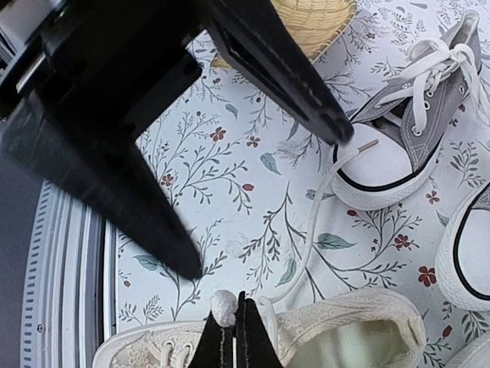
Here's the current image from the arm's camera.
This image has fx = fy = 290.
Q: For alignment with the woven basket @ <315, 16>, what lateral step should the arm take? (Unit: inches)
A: 5.0 inches right to line up with the woven basket @ <315, 16>.
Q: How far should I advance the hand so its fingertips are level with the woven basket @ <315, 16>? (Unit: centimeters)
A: Still 37.9 centimeters.
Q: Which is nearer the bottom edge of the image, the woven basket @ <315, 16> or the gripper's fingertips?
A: The gripper's fingertips are closer to the bottom edge than the woven basket @ <315, 16>.
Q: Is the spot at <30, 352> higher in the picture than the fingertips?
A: No.
